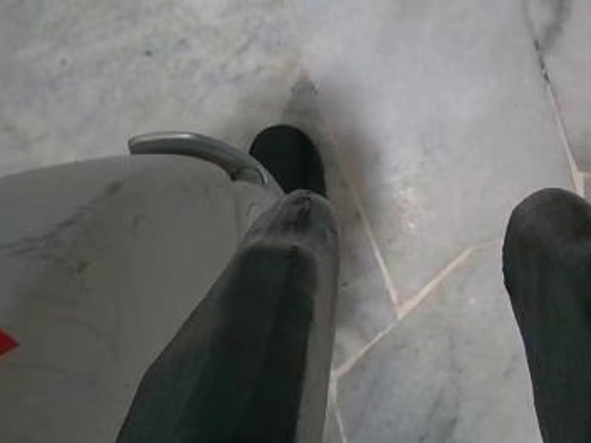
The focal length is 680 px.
At what distance from the camera does point <224, 56> appear (millimetres)?
Answer:
637 mm or so.
am i right that point <41, 306> is further from camera than point <546, 197>
Yes or no?
Answer:
yes
am i right that point <551, 180> is further from camera than point <89, 255>
Yes or no?
Answer:
yes
How far away does point <291, 166> sit from the point where this was shot (millimetres)?
Answer:
604 mm, roughly.
Can you tell how far point <581, 259> is from the camera (millimetres)?
Answer:
It's 74 mm away.
